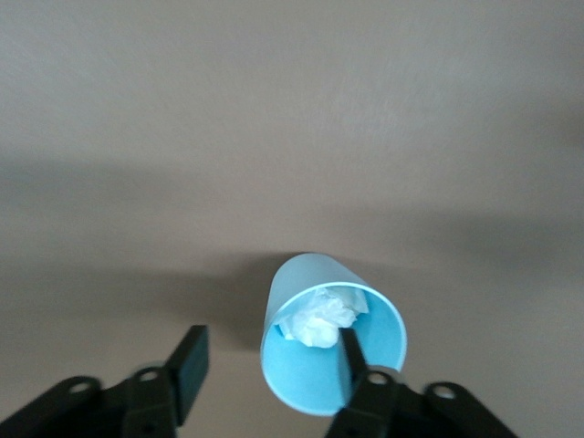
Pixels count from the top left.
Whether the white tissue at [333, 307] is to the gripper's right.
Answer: yes
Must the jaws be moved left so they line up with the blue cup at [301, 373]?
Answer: no
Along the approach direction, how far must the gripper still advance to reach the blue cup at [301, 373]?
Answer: roughly 3.4 cm
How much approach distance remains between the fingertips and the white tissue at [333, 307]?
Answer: roughly 5.1 cm
